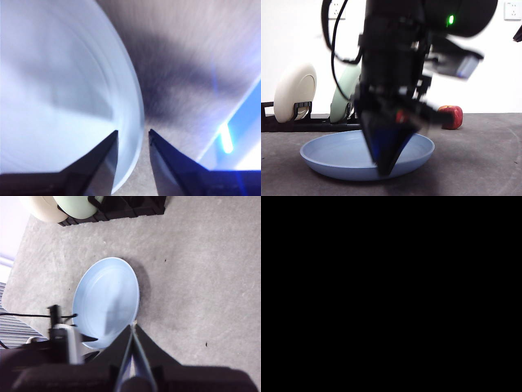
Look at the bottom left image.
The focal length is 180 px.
the blue plate at (107, 298) L/R ... Left
TCP to the blue plate at (107, 298) along tool axis ... 27.9 cm
